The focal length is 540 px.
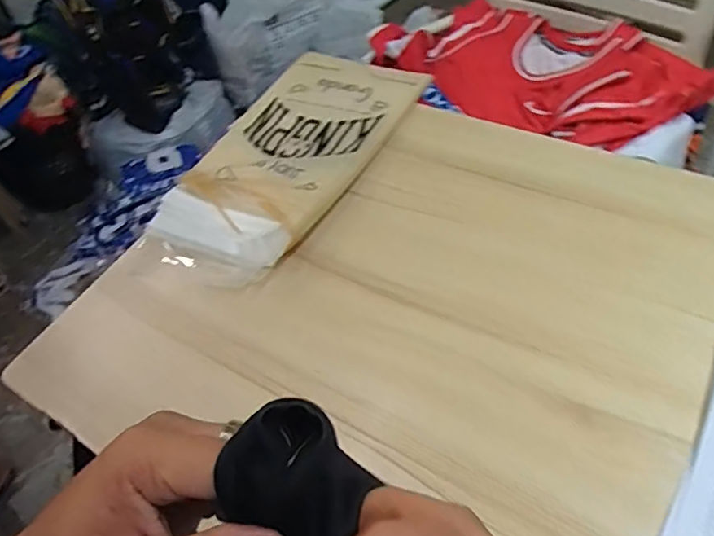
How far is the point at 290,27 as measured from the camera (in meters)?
1.953

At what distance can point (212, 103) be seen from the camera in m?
1.874

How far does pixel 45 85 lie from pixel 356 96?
4.099 feet

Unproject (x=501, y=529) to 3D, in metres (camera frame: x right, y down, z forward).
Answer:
(0.117, 0.210, 0.435)

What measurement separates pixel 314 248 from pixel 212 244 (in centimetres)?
13.1

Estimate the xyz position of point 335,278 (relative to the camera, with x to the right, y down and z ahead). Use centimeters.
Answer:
(-2.5, 1.2, 61.0)

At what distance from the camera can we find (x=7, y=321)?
160.0 centimetres

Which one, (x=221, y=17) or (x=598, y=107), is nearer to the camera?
(x=598, y=107)

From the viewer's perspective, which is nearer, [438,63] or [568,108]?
[568,108]

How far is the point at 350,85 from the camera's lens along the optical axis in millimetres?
807

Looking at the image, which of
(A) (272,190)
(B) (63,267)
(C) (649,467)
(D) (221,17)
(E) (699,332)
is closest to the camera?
(C) (649,467)

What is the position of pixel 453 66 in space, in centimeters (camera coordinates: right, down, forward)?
(18.5, -38.9, 102.4)

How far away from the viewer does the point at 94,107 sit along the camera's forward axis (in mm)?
1753

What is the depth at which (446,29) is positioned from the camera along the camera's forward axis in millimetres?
1086

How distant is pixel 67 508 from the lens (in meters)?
0.190

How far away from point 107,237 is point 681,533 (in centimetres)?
165.7

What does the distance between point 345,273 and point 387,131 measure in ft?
0.771

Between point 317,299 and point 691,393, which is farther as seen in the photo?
point 317,299

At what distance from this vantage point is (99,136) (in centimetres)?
171.8

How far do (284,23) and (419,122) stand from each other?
1.427 metres

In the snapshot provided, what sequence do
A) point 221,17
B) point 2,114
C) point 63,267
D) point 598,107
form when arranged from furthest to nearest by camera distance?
point 221,17, point 63,267, point 2,114, point 598,107

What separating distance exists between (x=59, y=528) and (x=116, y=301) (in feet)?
1.638

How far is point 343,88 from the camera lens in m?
0.809
